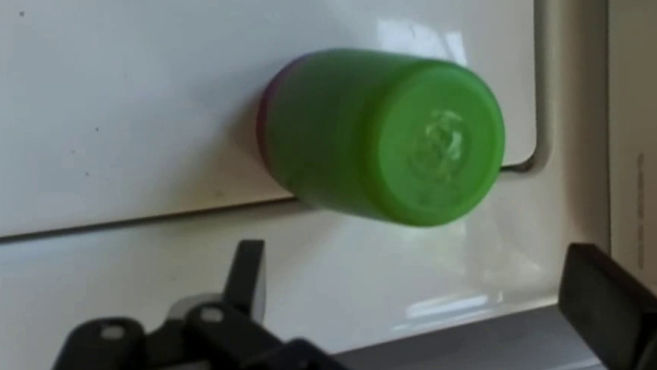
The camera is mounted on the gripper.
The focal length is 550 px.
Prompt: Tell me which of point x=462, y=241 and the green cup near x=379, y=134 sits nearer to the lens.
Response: the green cup near x=379, y=134

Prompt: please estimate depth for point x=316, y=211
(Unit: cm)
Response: 27.9 cm

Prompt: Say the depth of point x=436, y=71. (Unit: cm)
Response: 18.0 cm

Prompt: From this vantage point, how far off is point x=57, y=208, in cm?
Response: 23.8 cm

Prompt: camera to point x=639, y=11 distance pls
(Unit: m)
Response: 0.292 m

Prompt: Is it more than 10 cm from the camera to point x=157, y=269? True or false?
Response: true

